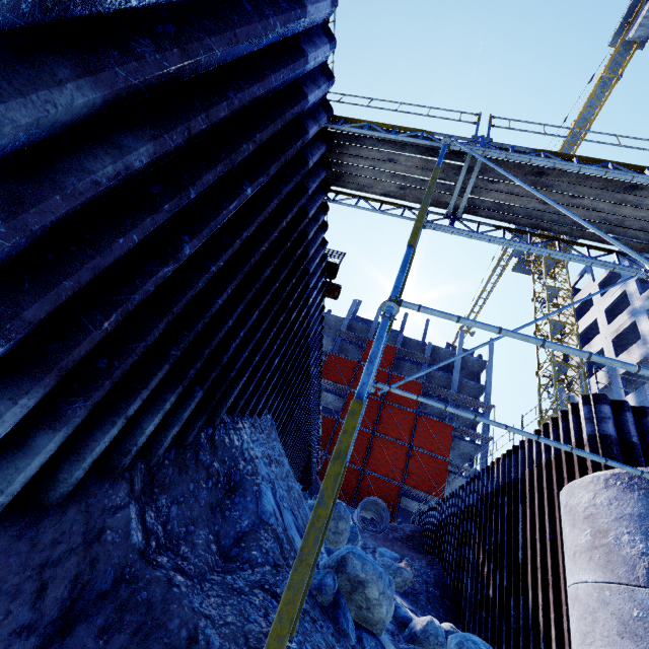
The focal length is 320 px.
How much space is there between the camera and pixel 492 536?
1170cm

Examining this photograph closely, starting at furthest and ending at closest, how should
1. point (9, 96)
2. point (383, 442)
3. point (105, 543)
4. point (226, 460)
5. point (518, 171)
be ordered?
1. point (383, 442)
2. point (518, 171)
3. point (226, 460)
4. point (105, 543)
5. point (9, 96)

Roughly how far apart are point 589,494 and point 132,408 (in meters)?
6.83

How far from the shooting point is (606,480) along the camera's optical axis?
512 cm

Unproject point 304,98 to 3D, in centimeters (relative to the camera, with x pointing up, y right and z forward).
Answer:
(342, -30, 492)

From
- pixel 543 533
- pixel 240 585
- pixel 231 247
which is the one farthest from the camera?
pixel 543 533

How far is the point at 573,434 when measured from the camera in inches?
352

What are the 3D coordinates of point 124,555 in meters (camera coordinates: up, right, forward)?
(-2.06, -1.79, 2.89)

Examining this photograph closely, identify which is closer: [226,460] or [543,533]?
[226,460]

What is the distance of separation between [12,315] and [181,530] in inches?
115

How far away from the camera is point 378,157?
255 inches

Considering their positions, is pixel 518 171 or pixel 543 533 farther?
pixel 543 533

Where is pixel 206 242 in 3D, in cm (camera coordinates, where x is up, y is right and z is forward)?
(98, -142, 391)

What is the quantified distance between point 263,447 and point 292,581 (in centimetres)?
502

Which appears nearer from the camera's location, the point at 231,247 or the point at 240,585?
the point at 240,585

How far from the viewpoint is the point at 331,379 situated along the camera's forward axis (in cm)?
3838

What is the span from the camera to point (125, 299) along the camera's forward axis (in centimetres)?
286

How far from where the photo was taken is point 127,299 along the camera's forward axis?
2869 mm

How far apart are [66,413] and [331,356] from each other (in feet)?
125

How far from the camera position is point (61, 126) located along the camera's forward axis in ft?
6.85

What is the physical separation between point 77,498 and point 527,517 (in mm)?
11753

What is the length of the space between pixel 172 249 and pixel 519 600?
12669 millimetres

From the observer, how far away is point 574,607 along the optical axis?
4.90 m
